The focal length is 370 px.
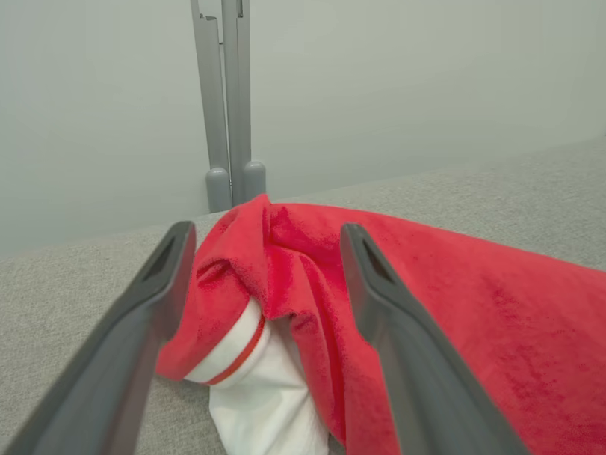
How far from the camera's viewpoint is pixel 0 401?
178 millimetres

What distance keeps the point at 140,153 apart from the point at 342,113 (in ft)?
1.094

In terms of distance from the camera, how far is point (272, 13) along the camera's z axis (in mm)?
481

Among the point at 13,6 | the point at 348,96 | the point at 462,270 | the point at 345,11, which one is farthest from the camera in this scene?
the point at 348,96

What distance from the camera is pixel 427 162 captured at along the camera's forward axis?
0.748 metres

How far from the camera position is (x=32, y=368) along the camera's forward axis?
195mm

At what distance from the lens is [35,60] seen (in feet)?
1.332

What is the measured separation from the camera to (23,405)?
0.584 feet

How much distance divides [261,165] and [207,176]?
0.096 metres

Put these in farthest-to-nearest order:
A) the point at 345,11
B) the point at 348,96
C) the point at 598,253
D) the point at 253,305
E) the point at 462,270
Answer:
the point at 348,96, the point at 345,11, the point at 598,253, the point at 462,270, the point at 253,305

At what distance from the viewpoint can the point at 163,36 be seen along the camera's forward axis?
0.447m

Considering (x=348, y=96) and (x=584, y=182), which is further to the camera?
(x=348, y=96)

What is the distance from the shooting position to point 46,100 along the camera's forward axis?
0.437m

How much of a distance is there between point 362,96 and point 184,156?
0.305 m

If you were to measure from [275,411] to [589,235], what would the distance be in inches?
12.41

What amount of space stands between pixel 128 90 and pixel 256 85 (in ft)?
0.605

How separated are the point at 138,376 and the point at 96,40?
498 mm

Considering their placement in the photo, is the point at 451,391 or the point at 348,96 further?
the point at 348,96

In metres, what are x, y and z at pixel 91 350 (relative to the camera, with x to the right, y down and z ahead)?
(-0.038, 0.023, 0.063)

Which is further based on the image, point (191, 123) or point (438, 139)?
point (438, 139)

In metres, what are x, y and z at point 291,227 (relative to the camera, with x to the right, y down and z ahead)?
(-0.006, 0.000, 0.178)

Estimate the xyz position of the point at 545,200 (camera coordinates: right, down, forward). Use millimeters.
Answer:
(232, -27, 379)

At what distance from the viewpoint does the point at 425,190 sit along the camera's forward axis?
38.4cm
